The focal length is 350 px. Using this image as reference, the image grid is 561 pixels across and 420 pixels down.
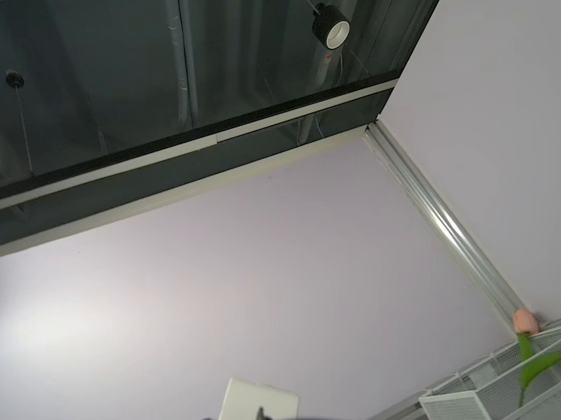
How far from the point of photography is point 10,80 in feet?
6.910

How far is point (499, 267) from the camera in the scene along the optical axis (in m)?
0.770

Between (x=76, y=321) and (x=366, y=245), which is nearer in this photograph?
(x=76, y=321)

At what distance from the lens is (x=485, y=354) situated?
709 mm

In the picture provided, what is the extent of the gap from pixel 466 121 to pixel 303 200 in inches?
13.64

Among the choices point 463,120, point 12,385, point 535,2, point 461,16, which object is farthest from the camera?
point 463,120

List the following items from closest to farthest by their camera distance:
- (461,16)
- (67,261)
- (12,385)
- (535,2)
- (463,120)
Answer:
1. (12,385)
2. (535,2)
3. (67,261)
4. (461,16)
5. (463,120)

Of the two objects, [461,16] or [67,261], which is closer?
[67,261]

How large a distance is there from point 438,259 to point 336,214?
0.755ft

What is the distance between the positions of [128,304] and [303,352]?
13.64 inches

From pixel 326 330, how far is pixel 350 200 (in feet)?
0.990

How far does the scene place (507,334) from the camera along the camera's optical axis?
29.05 inches

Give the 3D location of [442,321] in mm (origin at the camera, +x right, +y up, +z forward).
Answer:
(313, -209, 730)

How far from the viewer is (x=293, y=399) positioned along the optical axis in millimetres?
102

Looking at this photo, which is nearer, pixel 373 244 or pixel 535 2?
pixel 535 2

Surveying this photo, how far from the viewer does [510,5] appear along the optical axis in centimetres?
64.2

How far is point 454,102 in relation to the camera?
77.2 centimetres

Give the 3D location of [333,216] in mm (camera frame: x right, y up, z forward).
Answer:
(115, -17, 825)

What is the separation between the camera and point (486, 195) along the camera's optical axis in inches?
29.87

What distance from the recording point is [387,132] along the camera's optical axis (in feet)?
3.151

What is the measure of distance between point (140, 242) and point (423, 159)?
2.186 feet

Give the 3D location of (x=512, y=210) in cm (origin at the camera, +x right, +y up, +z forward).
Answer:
(42.1, -0.4, 72.0)

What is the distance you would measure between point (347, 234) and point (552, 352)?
1.287 feet
